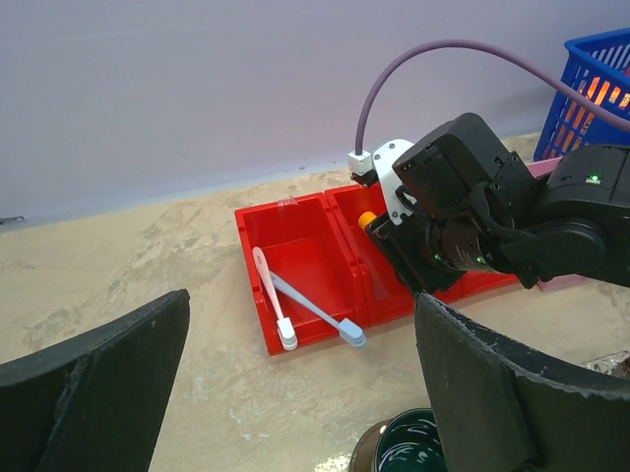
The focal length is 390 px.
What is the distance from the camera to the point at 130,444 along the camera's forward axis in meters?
0.101

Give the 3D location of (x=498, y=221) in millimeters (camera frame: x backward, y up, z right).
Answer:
(-264, 12, 123)

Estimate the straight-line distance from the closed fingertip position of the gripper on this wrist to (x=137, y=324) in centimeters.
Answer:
6.0

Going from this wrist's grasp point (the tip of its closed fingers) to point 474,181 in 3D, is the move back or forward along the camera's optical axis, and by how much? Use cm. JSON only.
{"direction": "forward", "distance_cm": 11.6}

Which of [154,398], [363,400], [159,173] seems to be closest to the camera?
[154,398]

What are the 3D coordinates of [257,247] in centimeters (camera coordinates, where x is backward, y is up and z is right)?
(-52.8, -1.1, -8.8)

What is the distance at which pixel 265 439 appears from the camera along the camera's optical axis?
0.394m

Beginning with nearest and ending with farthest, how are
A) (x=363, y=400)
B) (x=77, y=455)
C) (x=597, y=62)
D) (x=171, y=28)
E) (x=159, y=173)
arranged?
(x=77, y=455) → (x=363, y=400) → (x=171, y=28) → (x=597, y=62) → (x=159, y=173)

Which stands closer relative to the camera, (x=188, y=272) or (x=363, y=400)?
(x=363, y=400)

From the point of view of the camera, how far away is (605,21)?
2.066ft

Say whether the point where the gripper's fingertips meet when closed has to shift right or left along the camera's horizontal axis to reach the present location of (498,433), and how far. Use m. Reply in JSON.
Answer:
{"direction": "right", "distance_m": 0.045}

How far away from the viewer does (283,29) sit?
19.94 inches

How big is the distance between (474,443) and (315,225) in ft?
1.480

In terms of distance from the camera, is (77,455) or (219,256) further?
(219,256)

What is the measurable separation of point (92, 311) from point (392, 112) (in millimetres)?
541

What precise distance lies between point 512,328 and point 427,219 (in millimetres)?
227

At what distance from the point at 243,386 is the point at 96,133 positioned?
408 mm

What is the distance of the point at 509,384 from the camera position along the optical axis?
7.5cm

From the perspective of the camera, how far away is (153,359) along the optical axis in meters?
0.114

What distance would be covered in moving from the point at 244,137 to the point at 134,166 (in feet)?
0.580

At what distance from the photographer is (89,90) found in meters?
0.497

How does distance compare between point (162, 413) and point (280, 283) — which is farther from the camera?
point (280, 283)

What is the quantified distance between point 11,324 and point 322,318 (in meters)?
0.390

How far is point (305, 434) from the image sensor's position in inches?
15.64

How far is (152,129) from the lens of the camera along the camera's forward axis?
55.8 cm

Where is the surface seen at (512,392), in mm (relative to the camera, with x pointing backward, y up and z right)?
(-74, -30, 37)

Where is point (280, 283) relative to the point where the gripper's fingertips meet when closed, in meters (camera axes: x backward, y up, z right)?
(-0.333, -0.031, -0.043)
